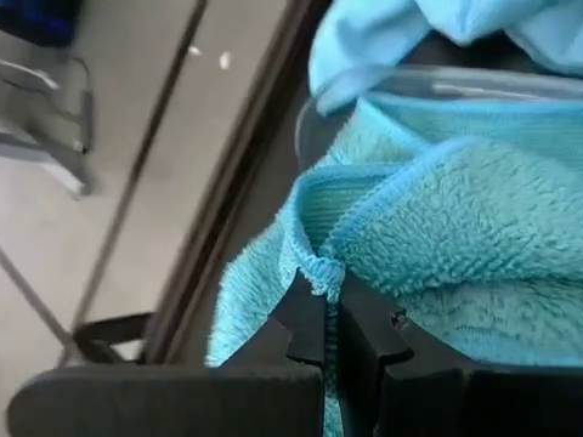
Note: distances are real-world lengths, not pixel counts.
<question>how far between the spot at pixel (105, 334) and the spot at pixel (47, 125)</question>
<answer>About 2064 millimeters</answer>
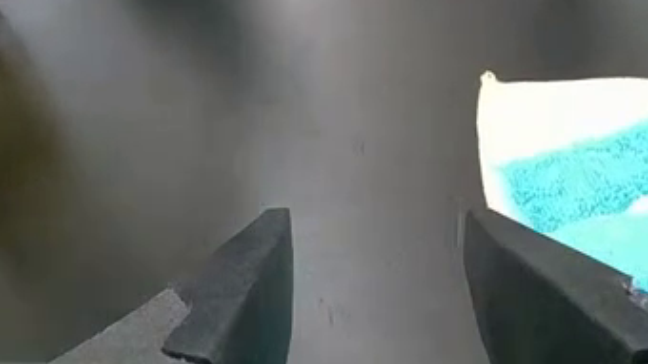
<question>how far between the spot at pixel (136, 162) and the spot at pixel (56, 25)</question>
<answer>About 153 millimeters</answer>
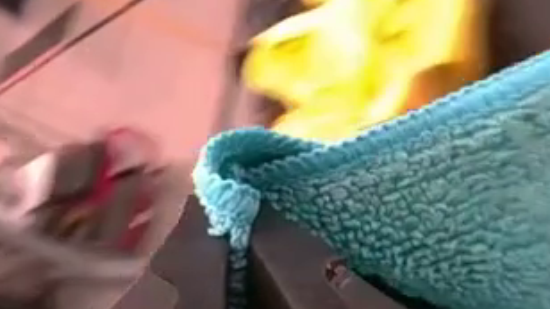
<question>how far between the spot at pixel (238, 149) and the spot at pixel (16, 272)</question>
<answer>About 2775 millimeters</answer>
